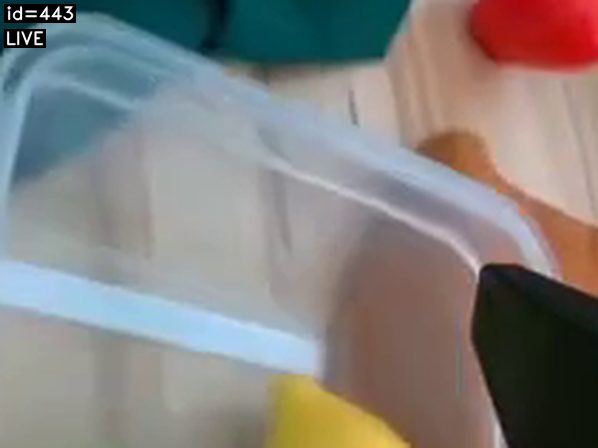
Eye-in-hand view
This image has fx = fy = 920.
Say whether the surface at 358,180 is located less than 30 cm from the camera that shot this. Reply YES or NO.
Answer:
YES
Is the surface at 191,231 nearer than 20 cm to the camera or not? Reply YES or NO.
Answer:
NO
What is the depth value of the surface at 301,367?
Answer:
29.2 cm
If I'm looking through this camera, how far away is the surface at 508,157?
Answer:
39.6 cm
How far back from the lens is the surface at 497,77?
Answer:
40.7 cm
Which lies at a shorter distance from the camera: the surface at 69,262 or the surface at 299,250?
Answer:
The surface at 69,262
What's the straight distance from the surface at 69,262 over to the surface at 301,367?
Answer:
8.3 cm
